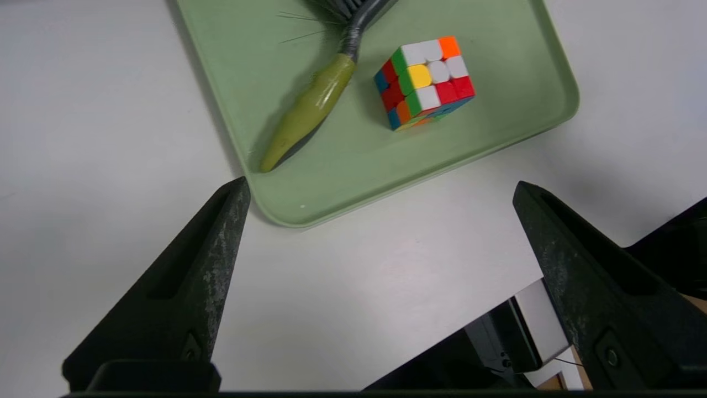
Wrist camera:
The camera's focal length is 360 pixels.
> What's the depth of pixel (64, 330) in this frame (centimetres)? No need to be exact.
approximately 23 cm
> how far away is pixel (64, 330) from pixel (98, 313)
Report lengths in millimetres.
approximately 21 mm
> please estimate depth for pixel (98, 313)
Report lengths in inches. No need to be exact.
approximately 10 in
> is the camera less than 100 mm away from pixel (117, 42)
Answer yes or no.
no
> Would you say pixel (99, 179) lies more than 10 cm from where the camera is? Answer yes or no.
yes
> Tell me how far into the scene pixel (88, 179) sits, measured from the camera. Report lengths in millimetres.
approximately 249 mm
